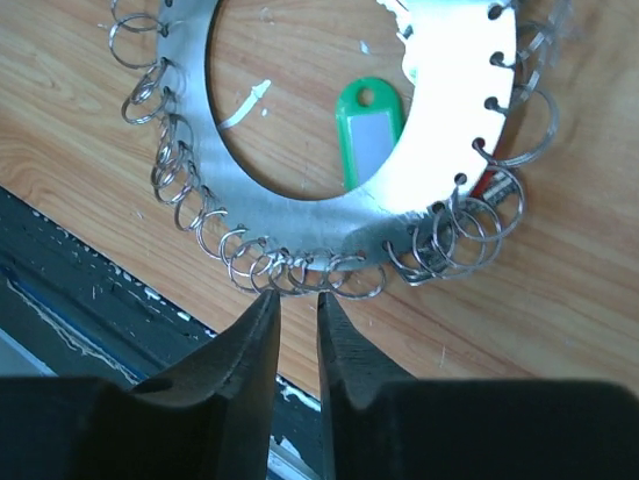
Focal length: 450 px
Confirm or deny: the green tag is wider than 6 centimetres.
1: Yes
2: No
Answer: 2
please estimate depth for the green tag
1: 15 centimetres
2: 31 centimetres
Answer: 1
